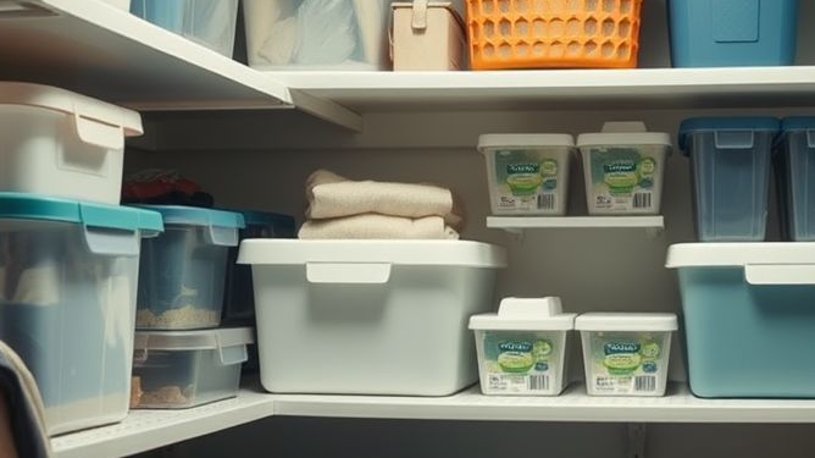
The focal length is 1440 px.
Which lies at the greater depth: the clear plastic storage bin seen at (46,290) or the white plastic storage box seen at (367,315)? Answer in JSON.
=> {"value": "white plastic storage box"}
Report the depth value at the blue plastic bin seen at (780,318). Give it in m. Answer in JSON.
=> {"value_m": 2.10}
